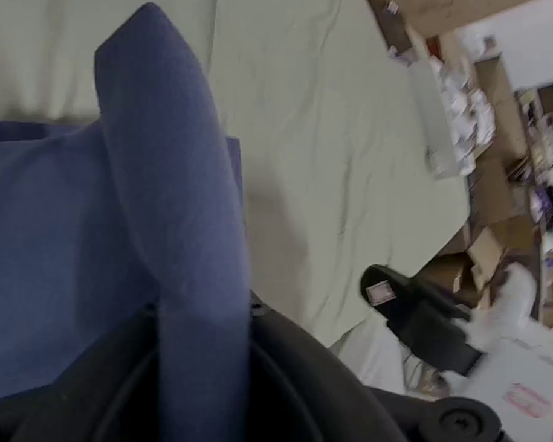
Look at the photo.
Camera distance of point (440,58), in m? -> It's roughly 0.99 m from the lens.
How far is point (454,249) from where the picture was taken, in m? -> 1.27 m, roughly.
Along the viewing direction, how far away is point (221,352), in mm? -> Approximately 79 mm.
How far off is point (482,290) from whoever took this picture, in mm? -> The camera is 1240 mm from point (482,290).
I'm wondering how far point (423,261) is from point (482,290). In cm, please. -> I'd say 84 cm.
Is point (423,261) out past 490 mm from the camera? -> Yes
